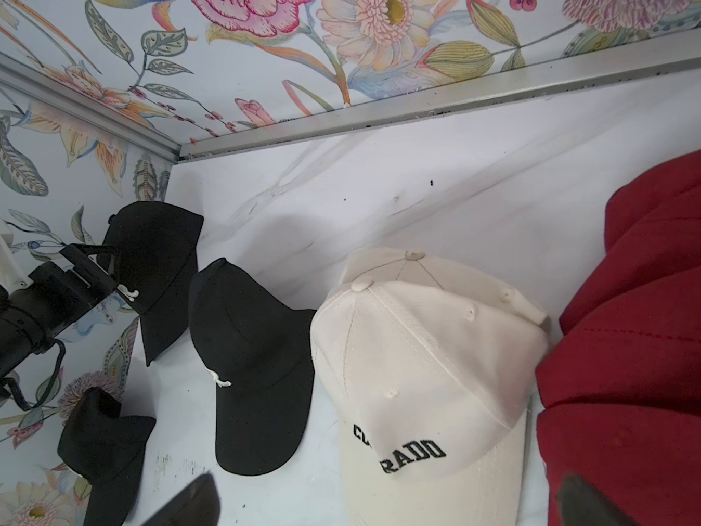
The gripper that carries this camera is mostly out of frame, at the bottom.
Give me the side offset to the black cap seen at (248, 332), measured from the fingertips. Roughly is fine. Say it as you would aloud.
One hundred thirty-four millimetres to the left.

With 100 millimetres more along my pointing direction, would I still be short of the black cap seen at (248, 332)?
Yes.

